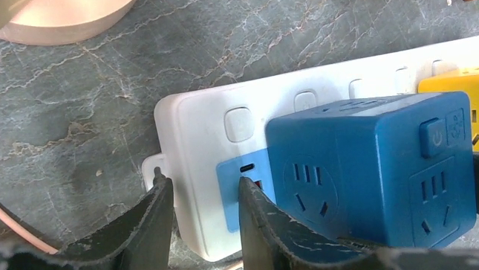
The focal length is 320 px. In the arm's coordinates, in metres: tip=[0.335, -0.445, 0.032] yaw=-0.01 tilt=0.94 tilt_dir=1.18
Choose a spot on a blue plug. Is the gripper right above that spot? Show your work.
Blue plug: pixel (363, 167)
Going straight down, the gripper lands at: (204, 186)
Gap right in the image ≈ 0.031 m
Gap up in the image ≈ 0.012 m
Image right, in the arm's axes = (cos(yaw), sin(yaw)) = (cos(-0.01), sin(-0.01)) = (1.000, -0.010)
Image up, in the arm's axes = (-sin(yaw), cos(yaw)) = (0.010, 1.000)
Move = gap right · image right + gap up · image up = 0.031 · (1.000, -0.010) + 0.012 · (0.010, 1.000) = (0.031, 0.012) m
Goal = tip + move = (0.335, -0.445) + (0.031, 0.012) = (0.366, -0.433) m
Length of the move = √(0.031² + 0.012²) = 0.033 m
Lined up (within 0.02 m)? 0.033 ≥ 0.02, so no
